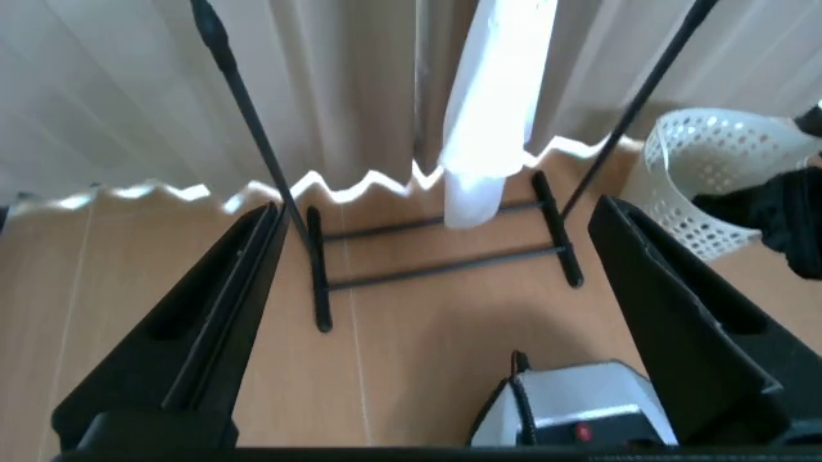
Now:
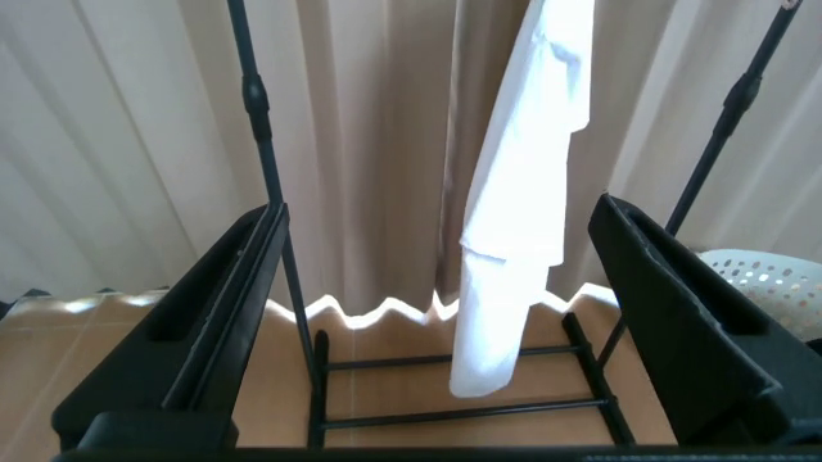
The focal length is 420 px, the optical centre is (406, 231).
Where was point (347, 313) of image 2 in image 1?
[332, 188]
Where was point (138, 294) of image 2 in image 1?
[128, 186]
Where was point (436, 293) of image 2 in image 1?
[415, 164]
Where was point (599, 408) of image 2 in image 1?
[557, 255]
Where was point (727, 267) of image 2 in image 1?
[686, 124]
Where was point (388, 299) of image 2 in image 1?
[370, 173]
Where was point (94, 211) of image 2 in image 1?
[57, 118]
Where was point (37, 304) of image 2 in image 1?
[32, 204]
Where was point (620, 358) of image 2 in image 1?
[581, 209]
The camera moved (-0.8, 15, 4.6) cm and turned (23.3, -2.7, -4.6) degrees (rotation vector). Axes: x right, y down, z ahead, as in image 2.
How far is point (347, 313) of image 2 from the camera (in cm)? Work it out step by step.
In image 1: (332, 188)
Lens distortion: small
Without the rotation = (332, 188) rotated by (-23.3, 2.7, 4.6) degrees = (347, 357)
Shift in y = 357 − 313 = 44 px
Pixels from centre = 357 − 231 = 126 px
Depth = (focal length × move down − pixels from centre × move ahead) / shift = (420 × 15 − 126 × 4.6) / 44 = (6300 − 579.6) / 44 = 5720.4 / 44 = 130.0 cm
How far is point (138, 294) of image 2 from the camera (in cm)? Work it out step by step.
In image 1: (128, 186)
Lens distortion: small
Without the rotation = (128, 186) rotated by (-23.3, 2.7, 4.6) degrees = (146, 337)
Shift in y = 337 − 294 = 43 px
Pixels from centre = 337 − 231 = 106 px
Depth = (focal length × move down − pixels from centre × move ahead) / shift = (420 × 15 − 106 × 4.6) / 43 = (6300 − 487.6) / 43 = 5812.4 / 43 = 135.2 cm
